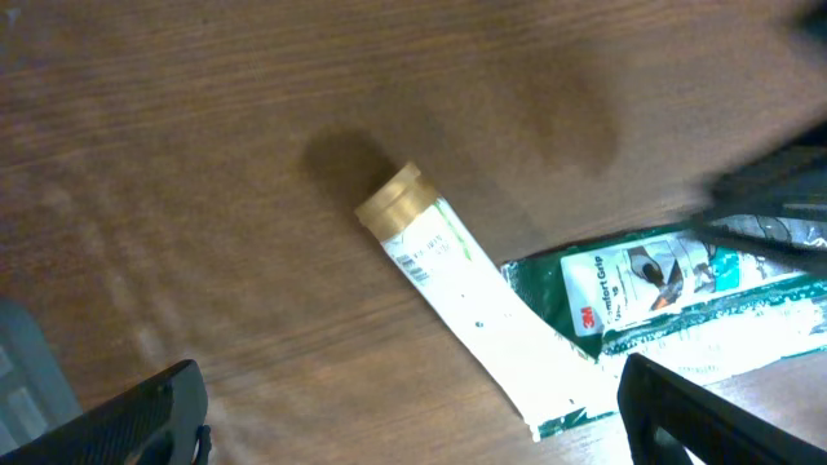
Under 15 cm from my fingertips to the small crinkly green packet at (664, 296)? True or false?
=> False.
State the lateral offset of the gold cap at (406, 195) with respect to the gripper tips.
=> Left: 0.5 cm.
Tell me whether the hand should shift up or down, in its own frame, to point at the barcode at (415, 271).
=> Down.
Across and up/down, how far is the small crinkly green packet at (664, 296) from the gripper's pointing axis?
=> Right: 18.9 cm, down: 10.9 cm.
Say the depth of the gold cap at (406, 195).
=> About 23.8 cm.
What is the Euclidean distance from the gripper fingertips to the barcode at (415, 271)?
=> About 15.7 cm.
